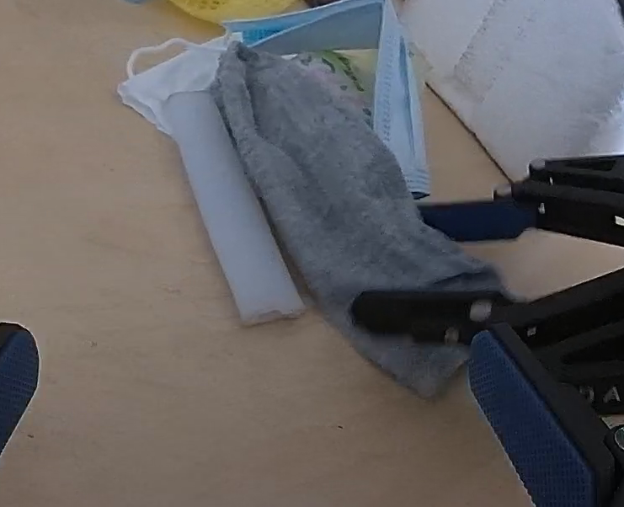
Query: depth of the point at (494, 343)
Answer in centimeters. Round it.
Result: 10 cm
Query: depth of the point at (536, 186)
Answer in centimeters. Round it.
Result: 20 cm
Query: depth of the point at (507, 469)
Answer in centimeters. Round it.
Result: 17 cm
